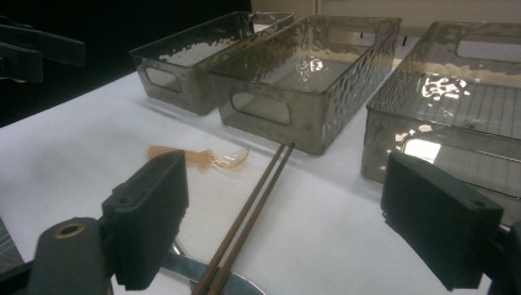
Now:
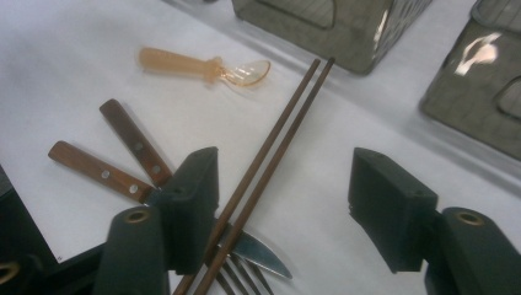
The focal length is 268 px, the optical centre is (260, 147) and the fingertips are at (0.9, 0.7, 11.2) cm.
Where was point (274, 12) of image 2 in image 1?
[251, 119]
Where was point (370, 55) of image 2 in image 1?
[320, 141]
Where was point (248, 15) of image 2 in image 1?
[232, 122]
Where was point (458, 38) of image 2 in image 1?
[367, 122]
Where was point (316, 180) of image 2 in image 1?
[289, 230]
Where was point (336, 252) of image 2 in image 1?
[309, 284]
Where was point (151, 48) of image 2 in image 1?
[157, 146]
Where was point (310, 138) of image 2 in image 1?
[282, 200]
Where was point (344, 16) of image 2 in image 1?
[297, 116]
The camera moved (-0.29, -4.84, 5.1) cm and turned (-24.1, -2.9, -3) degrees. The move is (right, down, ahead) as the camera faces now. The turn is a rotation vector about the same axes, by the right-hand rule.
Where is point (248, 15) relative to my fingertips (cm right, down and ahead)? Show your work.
Match in image 1: (232, 122)
Lens distortion: small
Corrected for the turn = (232, 122) rotated by (24.1, 2.9, 3) degrees = (248, -5)
Disparity in y = -5 − 15 = -20 px
Pixels from centre = -5 − 147 = -152 px
Depth = (focal length × move down − pixels from centre × move ahead) ÷ disparity = (268 × (-4.84) − (-152) × 5.1) ÷ (-20) = (-1297.12 − (-775.2)) ÷ (-20) = -521.92 ÷ (-20) = 26.1 cm
Right of the camera = (x − centre x) × depth ÷ focal length = (248 − 260) × 26.1 ÷ 268 = -1.2 cm
Down from the camera = (y − centre y) × depth ÷ focal length = (15 − 147) × 26.1 ÷ 268 = -12.9 cm
Offset = (right, down, depth) − fingertips = (-1.2, -12.9, 26.1) − (0.9, 0.7, 11.2) = (-2.1, -13.6, 14.9) cm
Between the fingers? no
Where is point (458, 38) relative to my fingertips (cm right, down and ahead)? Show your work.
Match in image 1: (367, 122)
Lens distortion: small
Corrected for the turn = (367, 122) rotated by (24.1, 2.9, 3) degrees = (404, 1)
Disparity in x = 404 − 458 = -54 px
Pixels from centre = 404 − 260 = 144 px
Depth = (focal length × move right − pixels from centre × move ahead) ÷ disparity = (268 × (-0.29) − 144 × 5.1) ÷ (-54) = (-77.72 − 734.4) ÷ (-54) = -812.12 ÷ (-54) = 15.0 cm
Right of the camera ≈ 11.2 cm
Down from the camera ≈ -6.2 cm
Offset = (right, down, depth) − fingertips = (11.2, -6.2, 15.0) − (0.9, 0.7, 11.2) = (10.3, -6.9, 3.8) cm
Between the fingers? no
